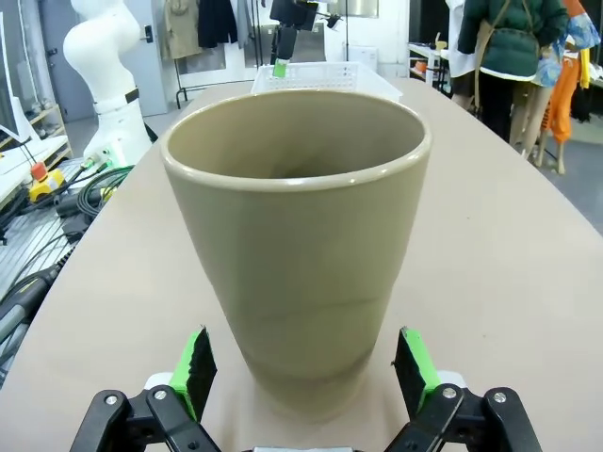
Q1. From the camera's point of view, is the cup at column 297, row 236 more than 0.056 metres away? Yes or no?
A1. yes

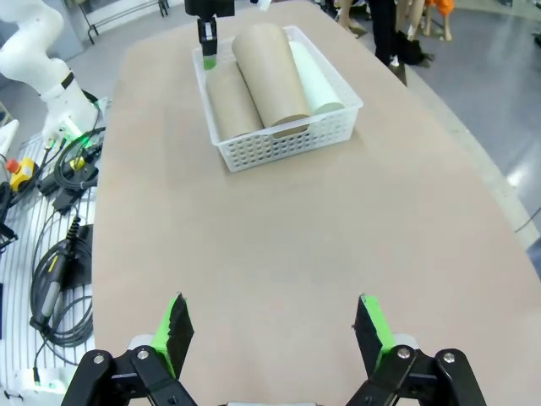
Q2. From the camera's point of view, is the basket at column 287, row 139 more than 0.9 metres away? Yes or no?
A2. no

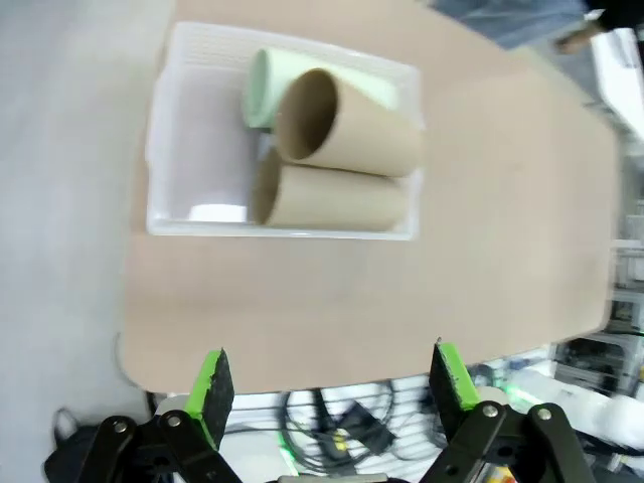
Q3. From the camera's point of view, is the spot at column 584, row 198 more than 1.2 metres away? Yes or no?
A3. no

